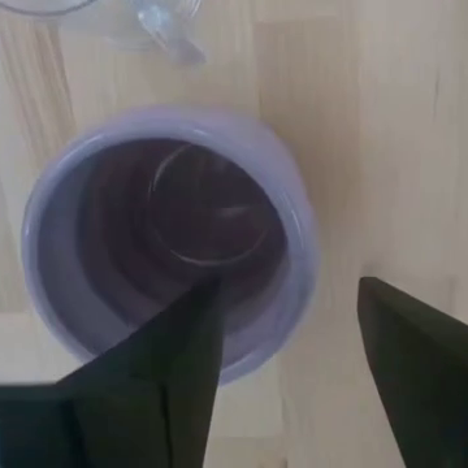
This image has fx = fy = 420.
What about the mug seen at x=168, y=241, within 5.3 cm of the jaw tips?
=> No.
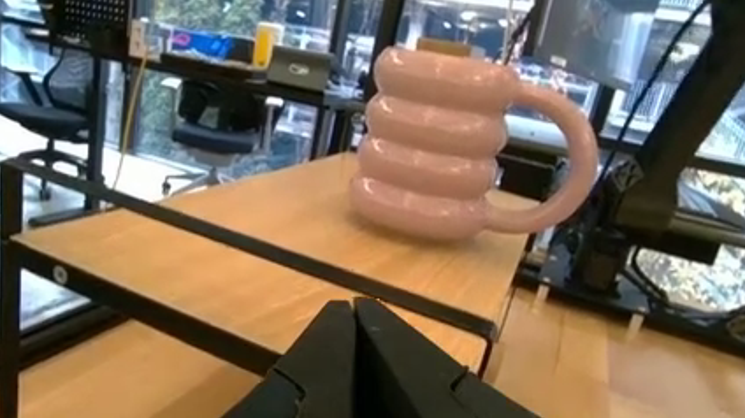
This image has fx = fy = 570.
What about the purple mug seen at x=454, y=146, within 43 cm of the jaw tips?
=> Yes.
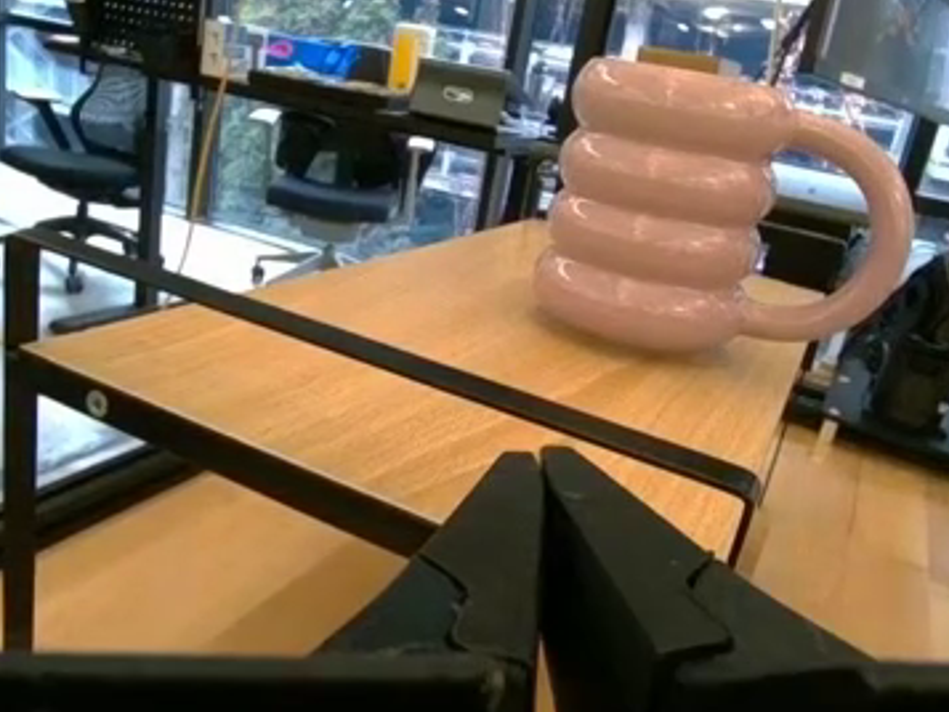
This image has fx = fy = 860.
What about the purple mug seen at x=665, y=213, within 10 cm of the jaw tips?
=> No.
